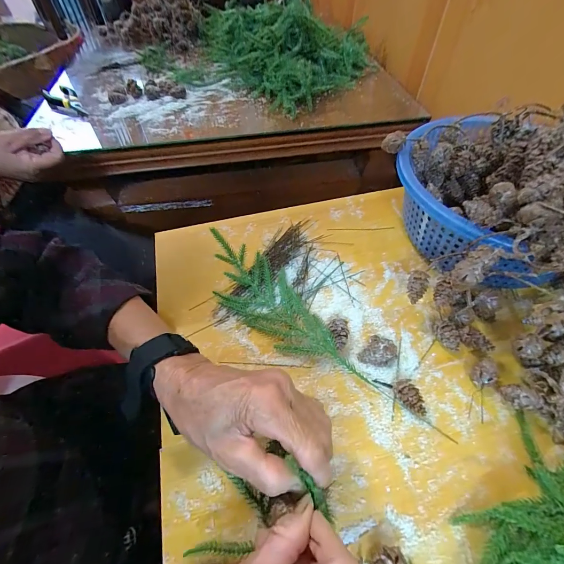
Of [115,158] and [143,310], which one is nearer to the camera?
[143,310]

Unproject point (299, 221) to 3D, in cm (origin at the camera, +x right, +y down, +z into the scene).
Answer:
(2.7, -9.2, 47.0)

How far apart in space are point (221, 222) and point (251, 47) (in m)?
0.514

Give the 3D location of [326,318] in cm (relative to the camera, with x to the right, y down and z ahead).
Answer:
(5.3, 4.4, 36.6)

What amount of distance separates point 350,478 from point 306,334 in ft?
0.451

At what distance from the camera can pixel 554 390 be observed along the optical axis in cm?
26.5

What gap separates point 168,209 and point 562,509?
0.745 m

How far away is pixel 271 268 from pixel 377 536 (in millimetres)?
285

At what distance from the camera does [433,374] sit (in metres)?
0.328

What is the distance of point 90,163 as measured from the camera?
57.6cm

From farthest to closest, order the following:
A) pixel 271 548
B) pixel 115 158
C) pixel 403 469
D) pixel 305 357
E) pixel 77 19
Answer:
pixel 77 19, pixel 115 158, pixel 305 357, pixel 403 469, pixel 271 548

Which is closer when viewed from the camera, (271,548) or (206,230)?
(271,548)

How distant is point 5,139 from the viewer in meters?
0.448

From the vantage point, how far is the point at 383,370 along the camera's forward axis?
0.325 metres

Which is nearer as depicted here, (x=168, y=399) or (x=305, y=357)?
(x=168, y=399)

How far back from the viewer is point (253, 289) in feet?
1.260

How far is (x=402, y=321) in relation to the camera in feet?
1.206

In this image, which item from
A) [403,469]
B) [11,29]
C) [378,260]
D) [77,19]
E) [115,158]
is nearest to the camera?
[403,469]

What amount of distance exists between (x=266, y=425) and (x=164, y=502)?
155mm

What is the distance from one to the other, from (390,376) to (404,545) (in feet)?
0.446

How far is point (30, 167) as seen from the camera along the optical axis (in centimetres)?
44.7

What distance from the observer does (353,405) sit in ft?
1.015

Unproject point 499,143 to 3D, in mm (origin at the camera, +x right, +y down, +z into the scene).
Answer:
(295, -188, 417)
